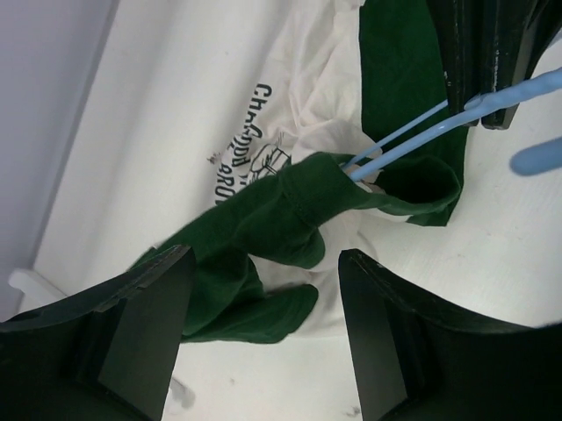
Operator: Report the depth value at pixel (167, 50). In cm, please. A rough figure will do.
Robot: 49 cm
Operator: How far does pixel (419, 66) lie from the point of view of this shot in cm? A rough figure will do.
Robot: 34 cm
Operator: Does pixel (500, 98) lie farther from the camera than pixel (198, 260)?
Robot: No
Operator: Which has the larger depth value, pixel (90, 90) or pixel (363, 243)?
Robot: Pixel (90, 90)
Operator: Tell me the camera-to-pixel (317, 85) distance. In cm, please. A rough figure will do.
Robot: 37 cm
